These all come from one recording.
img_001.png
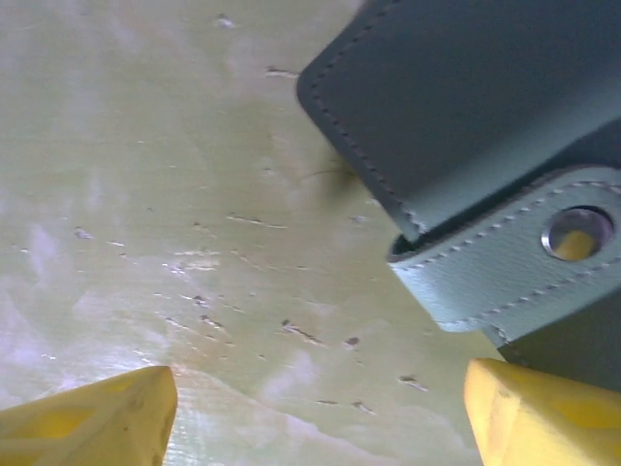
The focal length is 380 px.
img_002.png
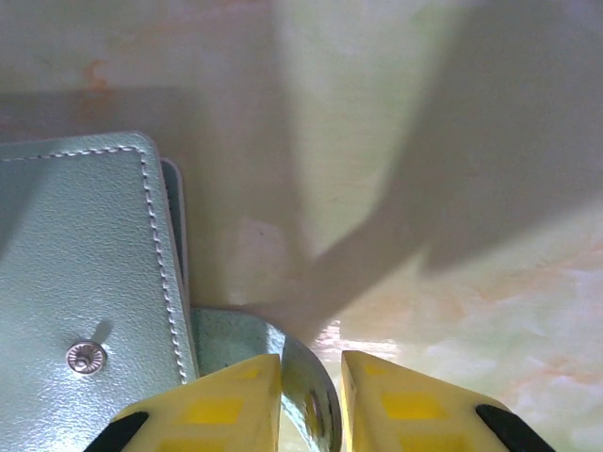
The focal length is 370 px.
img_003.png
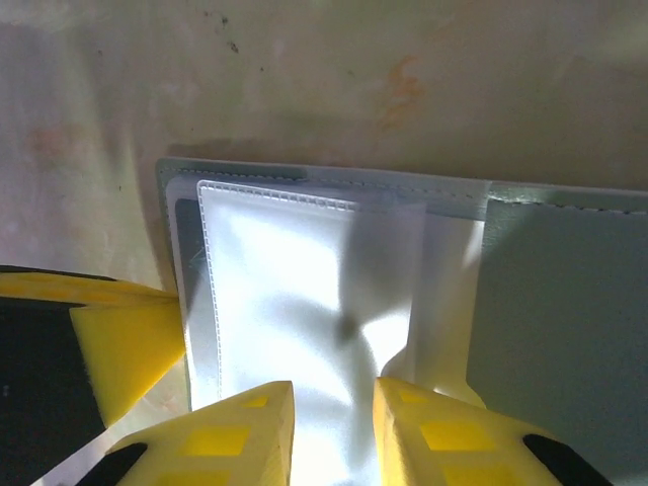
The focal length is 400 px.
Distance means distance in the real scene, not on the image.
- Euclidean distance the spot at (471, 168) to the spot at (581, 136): 0.019 m
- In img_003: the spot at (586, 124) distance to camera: 0.065 m
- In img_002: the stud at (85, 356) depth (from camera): 0.090 m
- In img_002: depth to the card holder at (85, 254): 0.084 m
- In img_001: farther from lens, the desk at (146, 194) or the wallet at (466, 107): The desk
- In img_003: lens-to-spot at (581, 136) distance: 0.066 m
